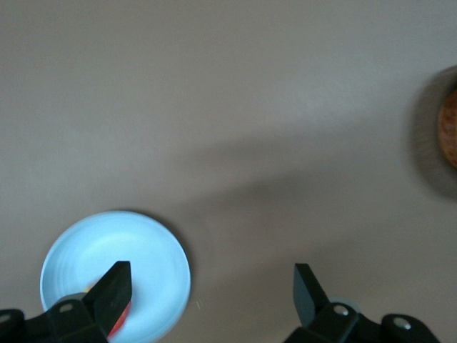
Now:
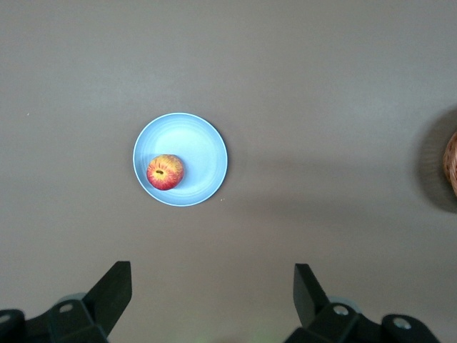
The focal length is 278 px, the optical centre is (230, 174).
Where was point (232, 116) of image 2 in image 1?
[170, 191]
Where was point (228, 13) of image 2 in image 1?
[113, 58]
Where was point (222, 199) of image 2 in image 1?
[199, 303]
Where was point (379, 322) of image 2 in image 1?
on the gripper
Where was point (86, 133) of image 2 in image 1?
out of view
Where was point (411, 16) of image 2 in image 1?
out of view
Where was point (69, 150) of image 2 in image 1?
out of view
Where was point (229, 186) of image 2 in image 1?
[201, 282]
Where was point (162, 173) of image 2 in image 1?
hidden
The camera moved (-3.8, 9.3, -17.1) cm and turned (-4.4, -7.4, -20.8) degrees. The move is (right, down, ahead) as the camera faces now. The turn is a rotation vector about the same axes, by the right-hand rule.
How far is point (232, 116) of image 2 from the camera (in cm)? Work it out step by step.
Same point in image 1: (170, 191)
Lens distortion: small
Corrected for the turn = (170, 191) rotated by (4.4, 7.4, 20.8) degrees = (208, 154)
Shift in y = 154 - 116 = 38 px
Pixels from centre = 154 - 174 = -20 px
Depth = (focal length · move down - pixels from centre · move ahead) / shift = (278 · 9.3 - (-20) · (-17.1)) / 38 = (2585.4 - 342) / 38 = 2243.4 / 38 = 59.0 cm
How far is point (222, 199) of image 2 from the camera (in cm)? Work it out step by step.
Same point in image 1: (199, 303)
Lens distortion: small
Corrected for the turn = (199, 303) rotated by (4.4, 7.4, 20.8) degrees = (197, 265)
Shift in y = 265 - 199 = 66 px
Pixels from centre = 265 - 174 = 91 px
Depth = (focal length · move down - pixels from centre · move ahead) / shift = (278 · 9.3 - 91 · (-17.1)) / 66 = (2585.4 - (-1556.1)) / 66 = 4141.5 / 66 = 62.8 cm
